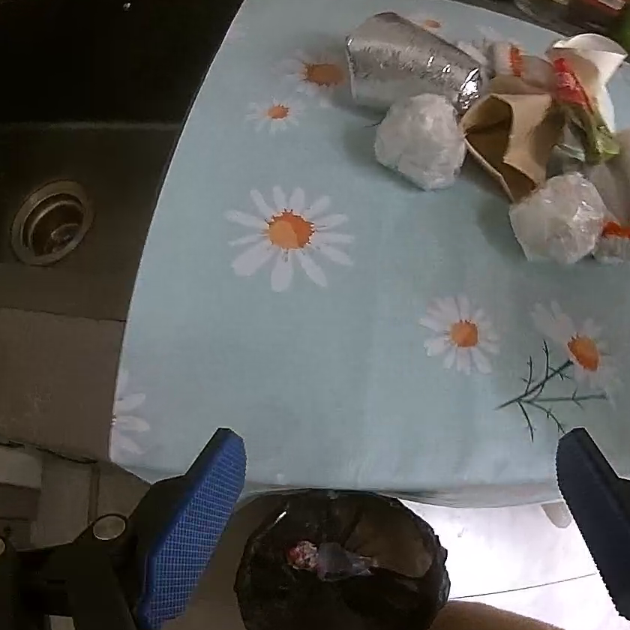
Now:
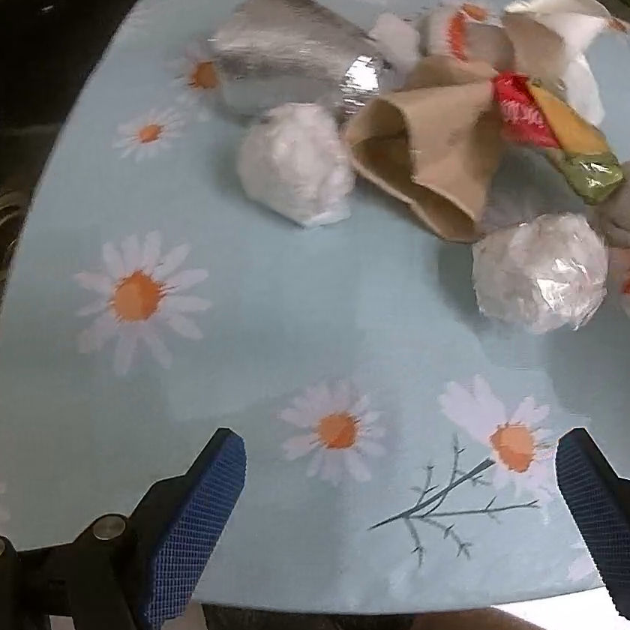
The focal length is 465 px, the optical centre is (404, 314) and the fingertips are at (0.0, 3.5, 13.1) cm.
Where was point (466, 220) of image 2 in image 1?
[531, 191]
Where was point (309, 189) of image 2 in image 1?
[445, 153]
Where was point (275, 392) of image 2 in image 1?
[414, 304]
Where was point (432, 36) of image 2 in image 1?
[499, 61]
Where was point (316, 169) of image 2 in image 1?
[452, 138]
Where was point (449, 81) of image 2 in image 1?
[523, 92]
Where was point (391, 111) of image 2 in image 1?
[501, 105]
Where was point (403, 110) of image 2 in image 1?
[510, 105]
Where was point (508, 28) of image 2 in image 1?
[552, 60]
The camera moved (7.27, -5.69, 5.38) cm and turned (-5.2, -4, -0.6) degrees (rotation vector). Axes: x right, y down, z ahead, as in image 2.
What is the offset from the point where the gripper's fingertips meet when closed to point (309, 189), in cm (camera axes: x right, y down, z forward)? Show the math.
In image 1: (445, 153)
Lens distortion: small
Corrected for the turn = (445, 153) rotated by (5.2, 4, 0.6) degrees = (482, 103)
Shift in x = 482 - 309 = 173 px
Pixels from centre = 482 - 404 = 78 px
Depth = (focal length * move right - pixels from centre * move ahead) / shift = (465 * 7.27 - 78 * 5.38) / 173 = (3380.55 - 419.64) / 173 = 2960.91 / 173 = 17.1 cm
Right of the camera: about -3.7 cm
Down from the camera: about -4.8 cm
Offset = (right, down, depth) - fingertips = (-3.7, -4.8, 17.1) - (0.0, 3.5, 13.1) = (-3.7, -8.3, 4.0) cm
Between the fingers? no
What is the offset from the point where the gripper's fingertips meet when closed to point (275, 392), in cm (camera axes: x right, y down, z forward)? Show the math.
In image 1: (414, 304)
Lens distortion: small
Corrected for the turn = (414, 304) rotated by (5.2, 4, 0.6) degrees = (447, 262)
Shift in x = 447 - 275 = 172 px
Pixels from centre = 447 - 404 = 43 px
Depth = (focal length * move right - pixels from centre * move ahead) / shift = (465 * 7.27 - 43 * 5.38) / 172 = (3380.55 - 231.34) / 172 = 3149.21 / 172 = 18.3 cm
Right of the camera: about -5.3 cm
Down from the camera: about 3.2 cm
Offset = (right, down, depth) - fingertips = (-5.3, 3.2, 18.3) - (0.0, 3.5, 13.1) = (-5.3, -0.3, 5.2) cm
Between the fingers? no
